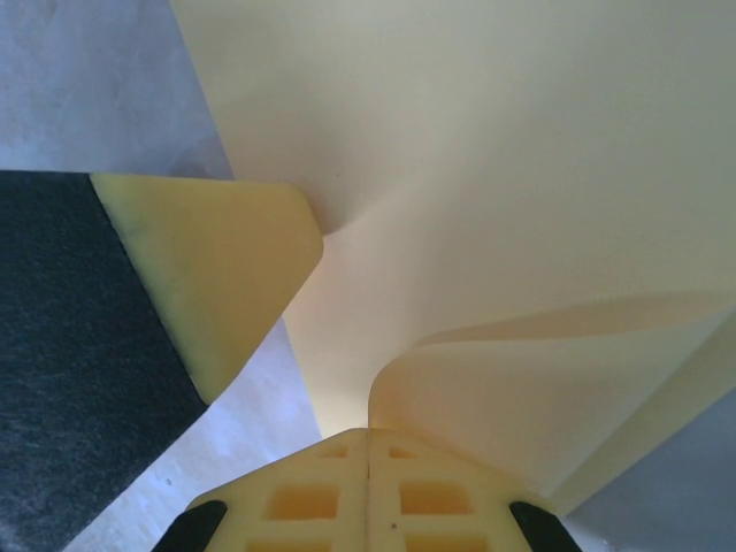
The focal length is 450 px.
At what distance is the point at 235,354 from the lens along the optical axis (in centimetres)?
6.5

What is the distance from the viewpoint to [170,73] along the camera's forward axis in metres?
0.113

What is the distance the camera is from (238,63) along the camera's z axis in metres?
0.099

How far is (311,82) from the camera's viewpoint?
0.294 feet

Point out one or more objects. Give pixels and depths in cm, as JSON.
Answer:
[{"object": "sheet", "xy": [518, 173], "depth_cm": 7.2}]

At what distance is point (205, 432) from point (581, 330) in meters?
0.135

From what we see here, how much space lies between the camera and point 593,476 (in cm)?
8.0

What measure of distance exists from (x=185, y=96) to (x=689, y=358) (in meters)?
0.119

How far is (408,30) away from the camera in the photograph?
2.97 inches

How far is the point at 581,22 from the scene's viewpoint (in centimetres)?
6.1

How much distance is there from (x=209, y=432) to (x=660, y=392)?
138 mm

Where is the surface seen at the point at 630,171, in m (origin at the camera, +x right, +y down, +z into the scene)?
(0.037, -0.015, 0.063)

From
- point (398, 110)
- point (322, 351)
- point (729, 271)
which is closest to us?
point (729, 271)

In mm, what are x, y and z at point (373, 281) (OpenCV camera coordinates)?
(1, 0, 96)

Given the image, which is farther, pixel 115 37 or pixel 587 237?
pixel 115 37

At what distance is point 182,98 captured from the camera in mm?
113

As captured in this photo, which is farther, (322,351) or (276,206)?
(322,351)

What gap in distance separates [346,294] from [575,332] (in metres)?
0.048
